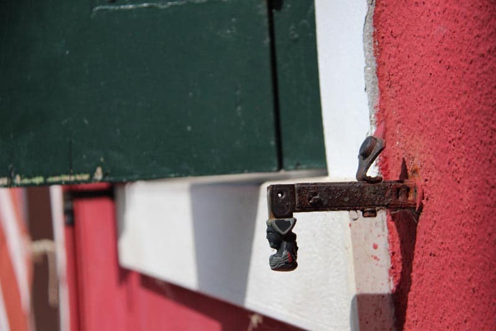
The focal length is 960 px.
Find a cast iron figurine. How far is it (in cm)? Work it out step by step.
Position in the image: (282, 244)
Endpoints: (280, 218), (284, 271)
Size in the image = sqrt((284 - 280)^2 + (271 - 218)^2) = 53 px
True size: about 4.8 cm
Distance from the camera = focal length * true size / size in the image = 960 * 4.8 / 53 = 86.9 cm
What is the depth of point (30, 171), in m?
1.09
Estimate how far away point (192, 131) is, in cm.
112.3
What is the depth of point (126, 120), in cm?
111.3
